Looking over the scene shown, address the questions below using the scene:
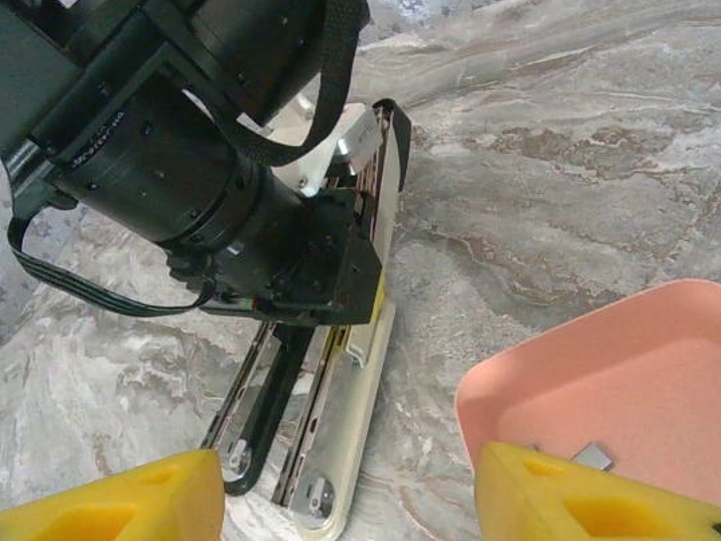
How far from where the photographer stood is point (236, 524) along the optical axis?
332 millimetres

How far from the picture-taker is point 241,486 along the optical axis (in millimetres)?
340

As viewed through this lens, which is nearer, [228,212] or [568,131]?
[228,212]

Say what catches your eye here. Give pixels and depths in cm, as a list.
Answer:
- stapler (342, 421): 31.2 cm
- pink tray (664, 380): 25.5 cm

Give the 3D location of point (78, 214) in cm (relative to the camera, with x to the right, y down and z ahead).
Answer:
(-42.4, -8.4, 76.9)

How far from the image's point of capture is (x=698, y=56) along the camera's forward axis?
356mm

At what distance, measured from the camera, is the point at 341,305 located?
0.769 feet

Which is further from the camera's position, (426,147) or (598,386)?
(426,147)

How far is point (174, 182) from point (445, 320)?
8.11 inches

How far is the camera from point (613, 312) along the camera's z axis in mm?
246

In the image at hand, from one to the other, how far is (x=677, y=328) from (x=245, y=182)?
0.213m

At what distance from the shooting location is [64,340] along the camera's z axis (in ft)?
1.903

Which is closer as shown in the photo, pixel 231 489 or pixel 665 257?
pixel 665 257

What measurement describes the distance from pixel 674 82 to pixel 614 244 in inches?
5.26

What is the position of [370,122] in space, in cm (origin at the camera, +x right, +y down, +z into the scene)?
(0.5, -8.3, 29.4)

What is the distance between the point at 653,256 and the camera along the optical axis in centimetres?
29.5

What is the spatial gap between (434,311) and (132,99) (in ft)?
0.773

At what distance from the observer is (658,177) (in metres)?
0.321
